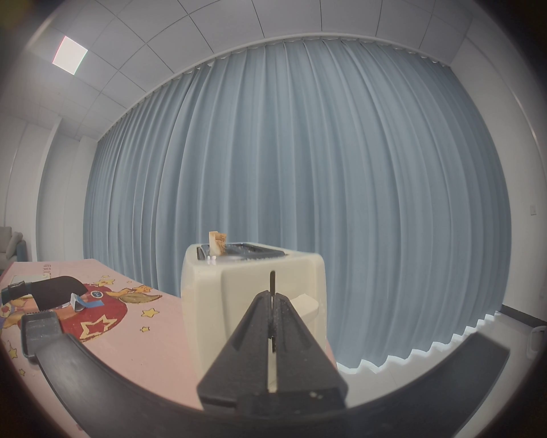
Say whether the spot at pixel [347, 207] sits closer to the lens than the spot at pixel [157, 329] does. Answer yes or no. no
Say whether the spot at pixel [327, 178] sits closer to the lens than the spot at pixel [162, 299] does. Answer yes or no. no
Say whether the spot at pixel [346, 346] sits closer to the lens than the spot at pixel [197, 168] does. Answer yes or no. yes
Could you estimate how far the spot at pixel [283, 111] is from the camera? I'd estimate 0.869 metres.
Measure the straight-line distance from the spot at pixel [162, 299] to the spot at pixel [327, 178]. It's about 0.869 metres.
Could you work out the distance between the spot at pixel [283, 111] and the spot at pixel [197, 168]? Roughly 0.729 metres.
